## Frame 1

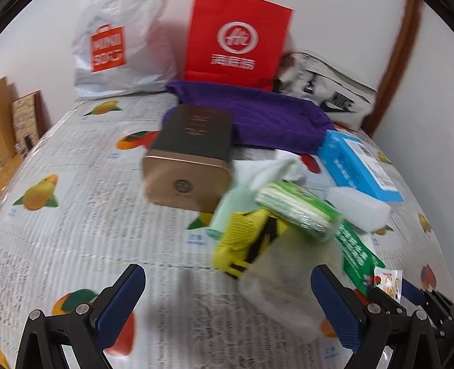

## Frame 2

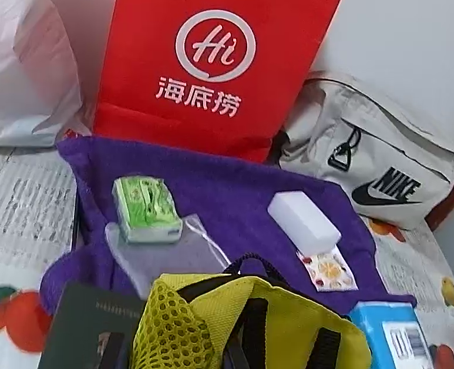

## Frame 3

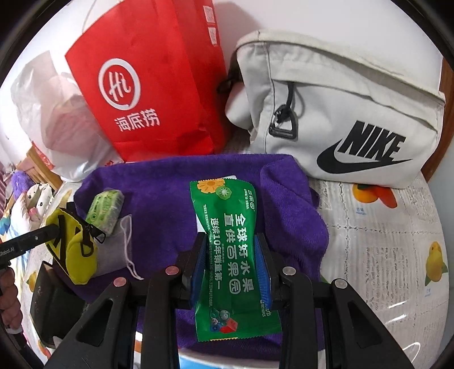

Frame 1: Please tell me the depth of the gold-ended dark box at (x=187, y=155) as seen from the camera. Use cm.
16.7cm.
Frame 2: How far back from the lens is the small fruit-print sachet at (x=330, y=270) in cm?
39.0cm.
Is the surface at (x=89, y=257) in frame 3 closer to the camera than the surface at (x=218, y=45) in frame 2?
Yep.
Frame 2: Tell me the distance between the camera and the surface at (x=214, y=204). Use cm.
41.0cm.
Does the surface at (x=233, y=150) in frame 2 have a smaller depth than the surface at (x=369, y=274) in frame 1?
Nope.
